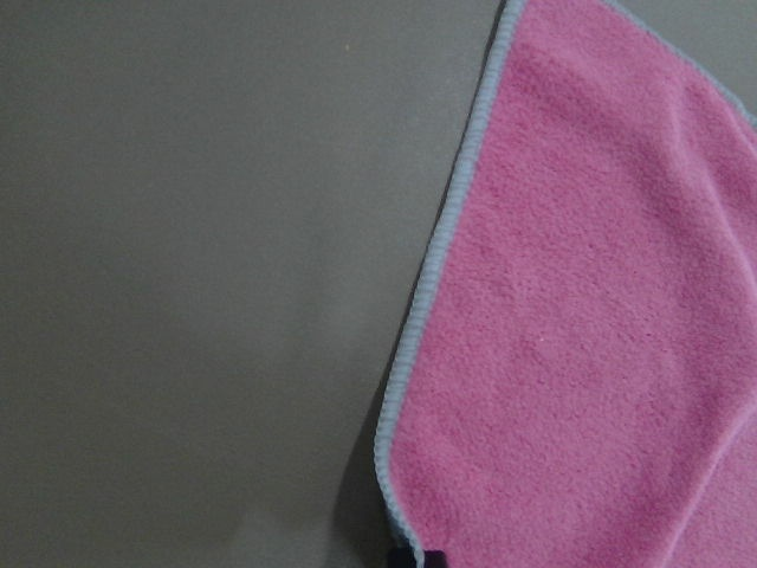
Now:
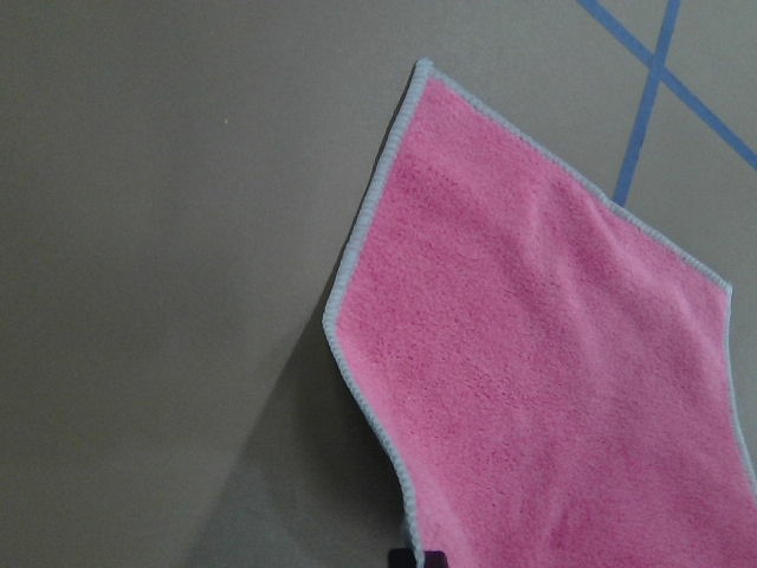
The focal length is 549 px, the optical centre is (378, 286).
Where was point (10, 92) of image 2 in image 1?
out of view
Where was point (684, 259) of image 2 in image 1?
out of view
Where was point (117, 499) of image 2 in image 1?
[197, 502]
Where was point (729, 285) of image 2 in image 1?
out of view
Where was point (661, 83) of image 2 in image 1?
out of view
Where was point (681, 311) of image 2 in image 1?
out of view
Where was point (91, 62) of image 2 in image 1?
out of view
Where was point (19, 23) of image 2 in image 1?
out of view
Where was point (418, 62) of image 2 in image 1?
out of view
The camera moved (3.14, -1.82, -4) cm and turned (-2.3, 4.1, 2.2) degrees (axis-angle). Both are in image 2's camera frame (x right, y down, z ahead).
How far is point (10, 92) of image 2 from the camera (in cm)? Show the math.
In image 1: out of view, so can't triangulate
Depth ≈ 17.7 cm
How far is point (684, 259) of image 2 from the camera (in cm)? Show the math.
In image 1: out of view, so can't triangulate
Depth ≈ 32.0 cm
